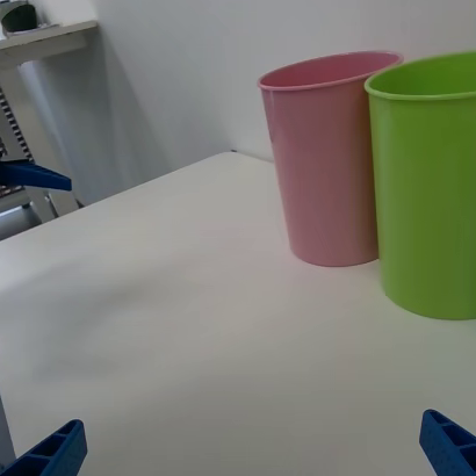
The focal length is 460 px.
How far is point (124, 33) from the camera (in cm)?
126.6
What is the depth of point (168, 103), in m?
1.237
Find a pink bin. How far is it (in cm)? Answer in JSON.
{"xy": [329, 156], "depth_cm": 50.0}
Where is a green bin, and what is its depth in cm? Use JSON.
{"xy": [455, 181], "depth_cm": 37.7}
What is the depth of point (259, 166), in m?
0.956
